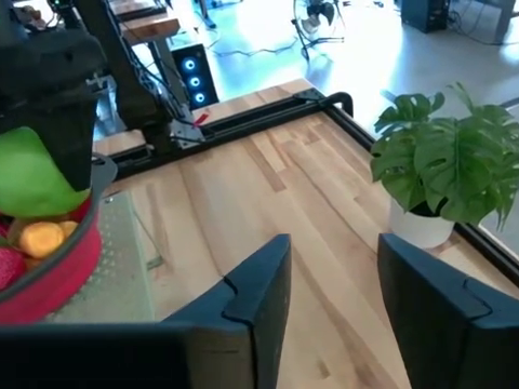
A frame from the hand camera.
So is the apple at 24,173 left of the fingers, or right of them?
left
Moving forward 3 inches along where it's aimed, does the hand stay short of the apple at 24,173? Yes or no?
yes
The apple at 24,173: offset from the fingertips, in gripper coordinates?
left by 9.1 inches; down by 1.0 inches; forward by 6.3 inches
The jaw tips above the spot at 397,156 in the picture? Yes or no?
no
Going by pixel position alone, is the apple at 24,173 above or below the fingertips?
above
